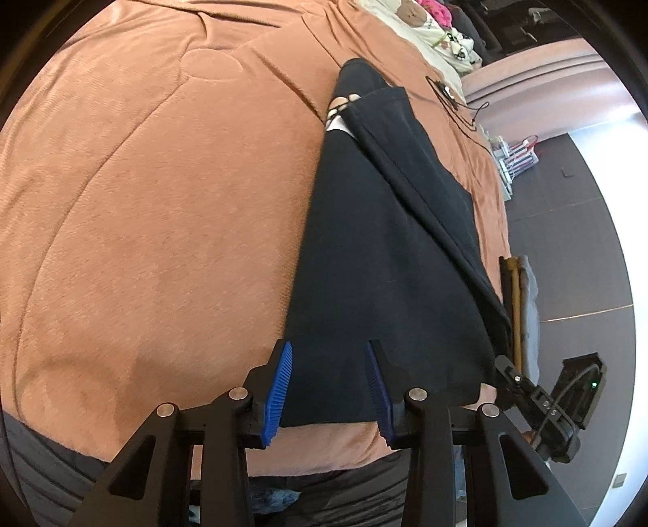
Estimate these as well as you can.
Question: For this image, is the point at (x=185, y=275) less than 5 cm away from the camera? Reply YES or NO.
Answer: NO.

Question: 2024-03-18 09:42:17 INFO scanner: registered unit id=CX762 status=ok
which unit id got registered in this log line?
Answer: CX762

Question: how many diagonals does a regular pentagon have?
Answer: a regular pentagon has five diagonals.

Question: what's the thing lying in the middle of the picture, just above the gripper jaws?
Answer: it's a folded piece of dark fabric that looks like a garment.

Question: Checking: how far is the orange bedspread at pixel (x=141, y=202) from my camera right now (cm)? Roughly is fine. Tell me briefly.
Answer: The camera is 9 cm from the orange bedspread at pixel (x=141, y=202).

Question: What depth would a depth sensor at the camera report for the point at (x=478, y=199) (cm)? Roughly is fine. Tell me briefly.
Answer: 45 cm, roughly.

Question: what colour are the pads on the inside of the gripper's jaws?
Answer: blue

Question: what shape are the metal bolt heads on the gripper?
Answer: round

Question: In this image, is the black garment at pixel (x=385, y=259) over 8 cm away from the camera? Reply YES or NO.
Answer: YES.

